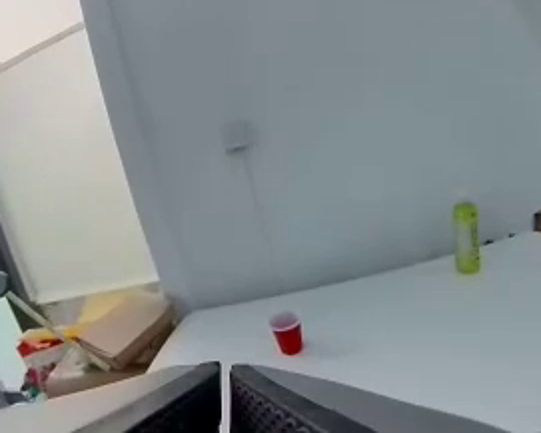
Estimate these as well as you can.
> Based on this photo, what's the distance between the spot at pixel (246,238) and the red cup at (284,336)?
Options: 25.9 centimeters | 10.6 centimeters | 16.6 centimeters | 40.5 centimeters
40.5 centimeters
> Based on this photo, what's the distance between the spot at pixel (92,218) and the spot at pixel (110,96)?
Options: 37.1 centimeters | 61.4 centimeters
61.4 centimeters
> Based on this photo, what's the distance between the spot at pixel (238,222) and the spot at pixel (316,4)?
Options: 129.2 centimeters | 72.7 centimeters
72.7 centimeters
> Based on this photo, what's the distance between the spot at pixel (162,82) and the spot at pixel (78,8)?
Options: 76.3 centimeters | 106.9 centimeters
76.3 centimeters
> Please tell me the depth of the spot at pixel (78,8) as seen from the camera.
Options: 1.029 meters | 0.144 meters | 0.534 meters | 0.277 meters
1.029 meters
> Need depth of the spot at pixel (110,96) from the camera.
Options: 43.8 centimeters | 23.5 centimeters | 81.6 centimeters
81.6 centimeters
